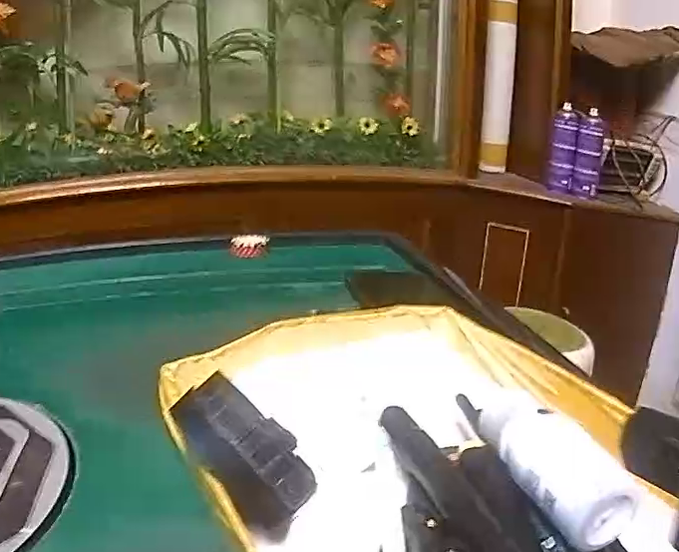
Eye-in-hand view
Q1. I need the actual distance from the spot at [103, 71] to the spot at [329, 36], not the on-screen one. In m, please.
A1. 0.52

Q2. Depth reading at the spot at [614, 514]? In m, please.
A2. 0.20

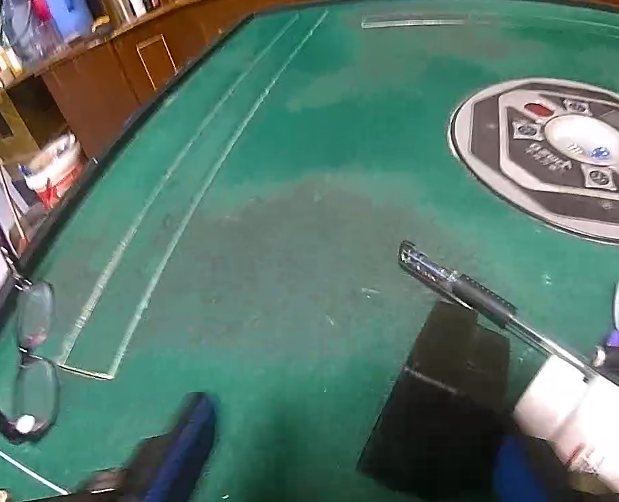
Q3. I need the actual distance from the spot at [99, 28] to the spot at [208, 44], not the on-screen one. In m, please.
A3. 1.14

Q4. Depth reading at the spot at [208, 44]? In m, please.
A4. 0.51

